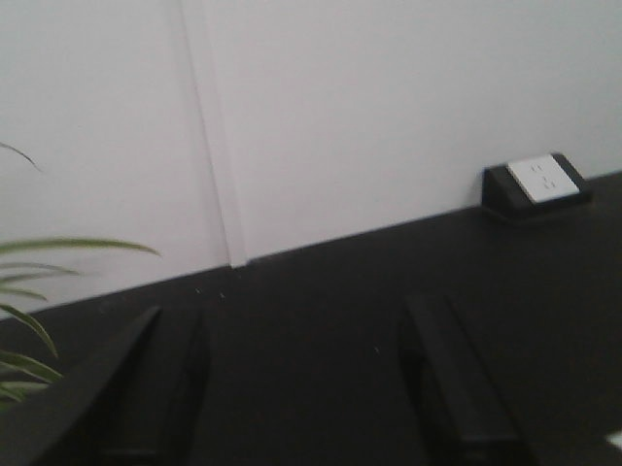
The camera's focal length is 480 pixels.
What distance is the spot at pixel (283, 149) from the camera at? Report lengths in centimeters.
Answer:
About 70.9 cm.
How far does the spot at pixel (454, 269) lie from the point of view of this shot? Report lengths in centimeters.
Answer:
About 66.3 cm.
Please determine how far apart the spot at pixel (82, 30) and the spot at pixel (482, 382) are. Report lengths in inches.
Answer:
About 24.9 in.
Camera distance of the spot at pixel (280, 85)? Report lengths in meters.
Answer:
About 0.675 m.
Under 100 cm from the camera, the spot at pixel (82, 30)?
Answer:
Yes.
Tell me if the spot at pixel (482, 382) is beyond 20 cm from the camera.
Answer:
No.
